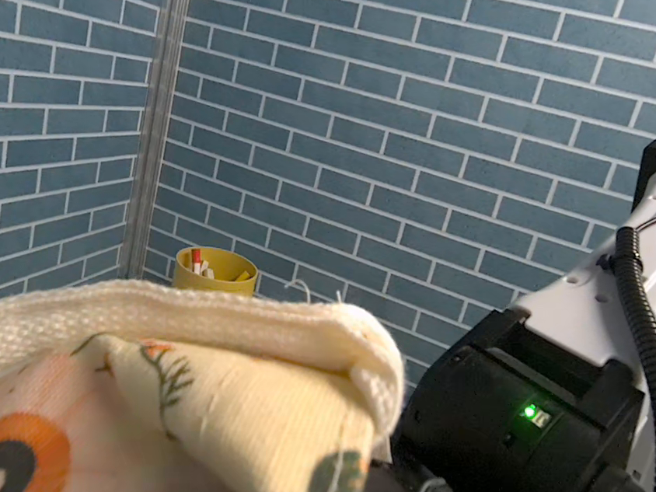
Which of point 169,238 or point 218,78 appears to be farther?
point 169,238

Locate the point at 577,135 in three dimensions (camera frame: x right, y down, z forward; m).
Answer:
(0.348, -0.147, 0.745)

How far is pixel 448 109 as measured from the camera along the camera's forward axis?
0.784m

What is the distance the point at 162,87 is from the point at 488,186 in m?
0.573

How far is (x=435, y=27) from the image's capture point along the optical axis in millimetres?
763

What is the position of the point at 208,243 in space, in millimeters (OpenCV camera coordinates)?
(-221, -5, 946)

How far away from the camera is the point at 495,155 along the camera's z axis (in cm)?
78.1

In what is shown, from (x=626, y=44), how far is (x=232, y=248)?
0.672 meters

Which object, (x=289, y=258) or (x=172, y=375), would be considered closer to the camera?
(x=172, y=375)

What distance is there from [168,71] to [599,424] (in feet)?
2.819

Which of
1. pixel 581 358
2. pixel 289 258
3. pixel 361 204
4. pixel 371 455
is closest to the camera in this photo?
pixel 371 455

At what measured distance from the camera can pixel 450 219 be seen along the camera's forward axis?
82.0cm

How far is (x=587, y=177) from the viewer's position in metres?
0.753

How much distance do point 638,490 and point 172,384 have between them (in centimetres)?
17.0

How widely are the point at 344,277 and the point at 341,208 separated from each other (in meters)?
0.109

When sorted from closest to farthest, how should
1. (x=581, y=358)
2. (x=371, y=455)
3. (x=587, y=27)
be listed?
1. (x=371, y=455)
2. (x=581, y=358)
3. (x=587, y=27)

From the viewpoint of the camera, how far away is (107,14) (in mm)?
745

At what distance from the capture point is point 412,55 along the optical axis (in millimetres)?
781

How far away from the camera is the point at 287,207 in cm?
89.1

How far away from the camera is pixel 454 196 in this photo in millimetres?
811

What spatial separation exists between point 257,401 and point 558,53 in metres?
0.771

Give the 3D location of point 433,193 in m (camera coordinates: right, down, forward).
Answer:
(0.161, -0.078, 0.818)

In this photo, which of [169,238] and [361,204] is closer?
[361,204]
